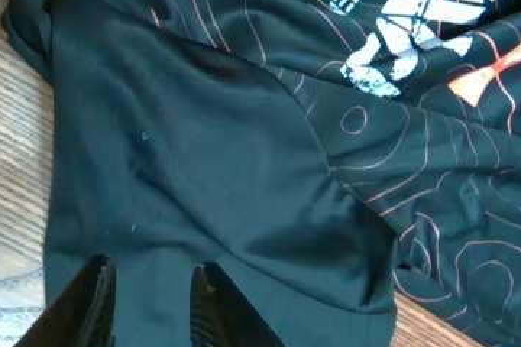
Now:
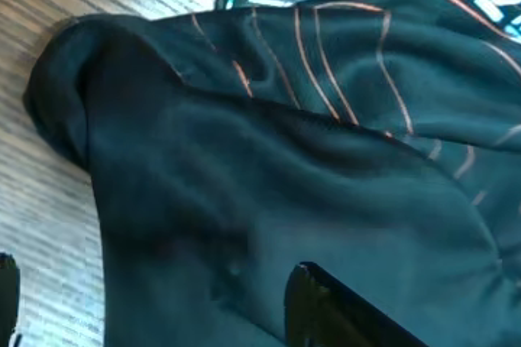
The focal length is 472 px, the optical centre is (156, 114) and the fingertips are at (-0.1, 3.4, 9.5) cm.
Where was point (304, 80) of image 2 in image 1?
[196, 22]
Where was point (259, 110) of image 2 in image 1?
[166, 35]
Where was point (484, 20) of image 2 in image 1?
out of view
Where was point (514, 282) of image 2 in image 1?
[340, 183]
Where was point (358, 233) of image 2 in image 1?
[229, 123]
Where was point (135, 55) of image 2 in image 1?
out of view
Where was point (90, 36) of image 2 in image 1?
out of view
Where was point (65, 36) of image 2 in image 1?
out of view
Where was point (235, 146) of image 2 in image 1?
[149, 53]
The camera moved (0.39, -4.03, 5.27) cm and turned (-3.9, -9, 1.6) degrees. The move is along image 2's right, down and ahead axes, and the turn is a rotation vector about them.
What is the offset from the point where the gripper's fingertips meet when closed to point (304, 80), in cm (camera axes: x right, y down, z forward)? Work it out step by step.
Same point in image 1: (196, 22)
Lens distortion: small
Without the rotation = (196, 22) rotated by (3.9, 9, -1.6) degrees = (270, -17)
Parallax in y = -17 − 80 = -97 px
Pixels from centre = -17 − 114 = -131 px
Depth = (focal length × move down − pixels from centre × move ahead) / parallax = (472 × (-4.03) − (-131) × 5.27) / (-97) = (-1902.16 − (-690.37)) / (-97) = -1211.79 / (-97) = 12.5 cm
Right of the camera = (x − centre x) × depth / focal length = (304 − 156) × 12.5 / 472 = 3.9 cm
Down from the camera = (y − centre y) × depth / focal length = (80 − 114) × 12.5 / 472 = -0.9 cm
Offset = (right, down, depth) − fingertips = (3.9, -0.9, 12.5) − (-0.1, 3.4, 9.5) = (4.0, -4.3, 3.0) cm
Is that point where the fingertips would close? no
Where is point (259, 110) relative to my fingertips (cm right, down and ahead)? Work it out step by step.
Same point in image 1: (166, 35)
Lens distortion: small
Without the rotation = (166, 35) rotated by (3.9, 9, -1.6) degrees = (239, -1)
Parallax in y = -1 − 110 = -111 px
Pixels from centre = -1 − 114 = -115 px
Depth = (focal length × move down − pixels from centre × move ahead) / parallax = (472 × (-4.03) − (-115) × 5.27) / (-111) = (-1902.16 − (-606.05)) / (-111) = -1296.11 / (-111) = 11.7 cm
Right of the camera = (x − centre x) × depth / focal length = (259 − 156) × 11.7 / 472 = 2.6 cm
Down from the camera = (y − centre y) × depth / focal length = (110 − 114) × 11.7 / 472 = -0.1 cm
Offset = (right, down, depth) − fingertips = (2.6, -0.1, 11.7) − (-0.1, 3.4, 9.5) = (2.7, -3.5, 2.2) cm
Is that point where the fingertips would close? no
